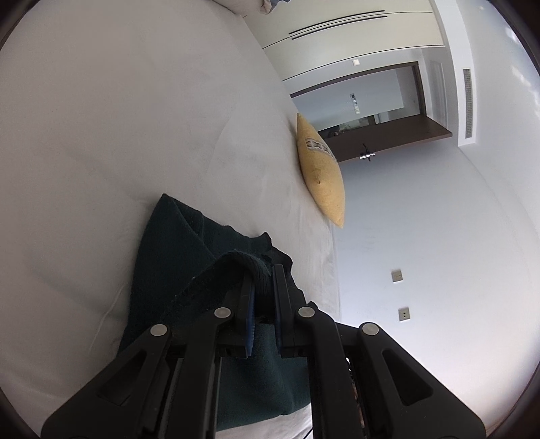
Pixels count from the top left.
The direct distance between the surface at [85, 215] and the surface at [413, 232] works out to two hundred thirty-five centimetres.
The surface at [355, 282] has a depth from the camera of one hundred eighty-three centimetres.
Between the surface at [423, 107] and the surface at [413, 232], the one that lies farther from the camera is the surface at [423, 107].
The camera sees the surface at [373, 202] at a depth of two hundred fifteen centimetres.
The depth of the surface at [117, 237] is seventeen centimetres.
